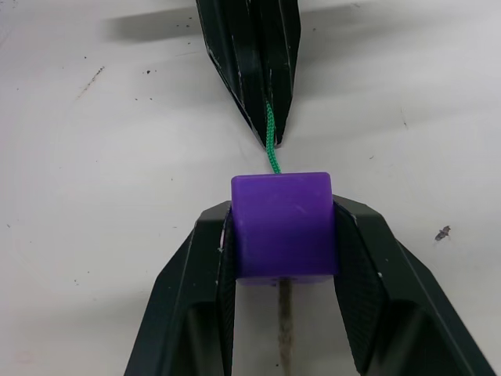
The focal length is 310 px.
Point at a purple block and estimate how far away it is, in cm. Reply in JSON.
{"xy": [283, 227], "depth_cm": 8.0}
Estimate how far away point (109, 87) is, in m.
0.129
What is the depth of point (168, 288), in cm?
6.2
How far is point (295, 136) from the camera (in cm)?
11.6
